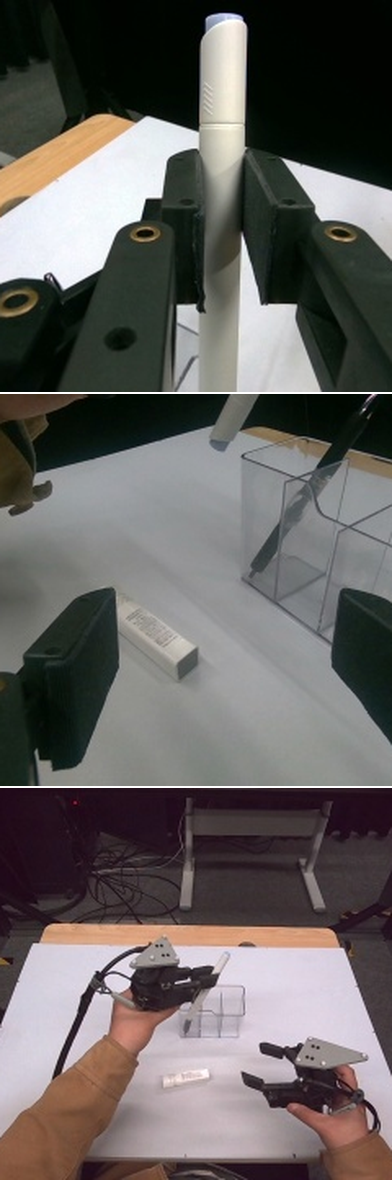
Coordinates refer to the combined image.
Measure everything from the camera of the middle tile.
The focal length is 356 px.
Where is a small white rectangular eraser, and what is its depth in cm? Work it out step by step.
Pixel: (158, 638)
Edge pixels: (141, 650), (162, 623)
Size in the image = √((162 − 141)² + (650 − 623)²) = 34 px
Physical size ≈ 2.2 cm
Distance from the camera = focal length × physical size ÷ size in the image = 356 × 2.2 ÷ 34 = 23.0 cm
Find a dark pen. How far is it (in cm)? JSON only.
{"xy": [297, 499], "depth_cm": 20.4}
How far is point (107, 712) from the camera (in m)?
0.206
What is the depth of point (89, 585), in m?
0.303
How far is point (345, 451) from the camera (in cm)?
22.5
